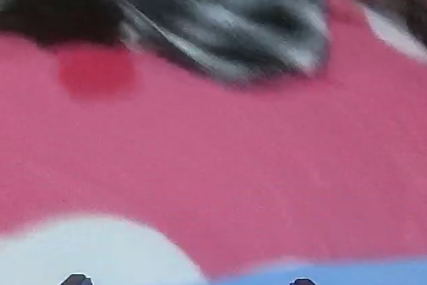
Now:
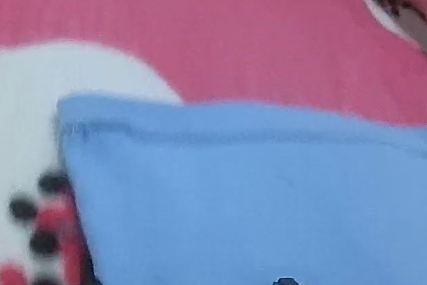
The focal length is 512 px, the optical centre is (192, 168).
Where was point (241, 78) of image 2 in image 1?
[277, 226]
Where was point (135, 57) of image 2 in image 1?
[150, 224]
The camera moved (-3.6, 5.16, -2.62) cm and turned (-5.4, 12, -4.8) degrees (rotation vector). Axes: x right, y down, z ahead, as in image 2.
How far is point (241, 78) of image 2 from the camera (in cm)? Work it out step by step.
Same point in image 1: (277, 226)
Lens distortion: small
Corrected for the turn = (277, 226) rotated by (5.4, -12, 4.8) degrees = (166, 179)
Parallax in y = 179 - 78 = 101 px
Pixels from centre = 179 - 168 = 11 px
Depth = (focal length * move down - pixels from centre * move ahead) / parallax = (512 * 5.16 - 11 * (-2.62)) / 101 = (2641.92 - (-28.82)) / 101 = 2670.74 / 101 = 26.4 cm
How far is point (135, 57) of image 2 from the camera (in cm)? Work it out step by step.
Same point in image 1: (150, 224)
Lens distortion: small
Corrected for the turn = (150, 224) rotated by (5.4, -12, 4.8) degrees = (36, 168)
Parallax in y = 168 - 57 = 111 px
Pixels from centre = 168 - 168 = 0 px
Depth = (focal length * move down - pixels from centre * move ahead) / parallax = (512 * 5.16 - 0 * (-2.62)) / 111 = (2641.92 - 0) / 111 = 2641.92 / 111 = 23.8 cm
